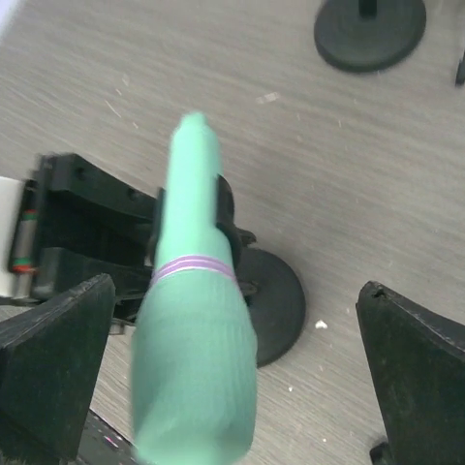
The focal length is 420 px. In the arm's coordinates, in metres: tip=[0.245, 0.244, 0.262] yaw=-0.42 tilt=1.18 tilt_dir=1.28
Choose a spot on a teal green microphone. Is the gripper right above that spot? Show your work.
Teal green microphone: pixel (194, 336)
Going straight down, the gripper lands at: (319, 333)
Gap right in the picture ≈ -0.011 m
Gap up in the picture ≈ -0.016 m
Picture right, in the arm's axes = (cos(yaw), sin(yaw)) = (cos(-0.42), sin(-0.42)) = (0.913, -0.408)
Picture up, in the arm's axes = (-sin(yaw), cos(yaw)) = (0.408, 0.913)
Move = gap right × picture right + gap up × picture up = -0.011 × (0.913, -0.408) + (-0.016) × (0.408, 0.913) = (-0.017, -0.010) m
Goal = tip + move = (0.245, 0.244) + (-0.017, -0.010) = (0.228, 0.234) m
Length of the move = √((-0.017)² + (-0.010)²) = 0.01972 m
Lined up (within 0.02 m)? 0.01972 < 0.02, so yes
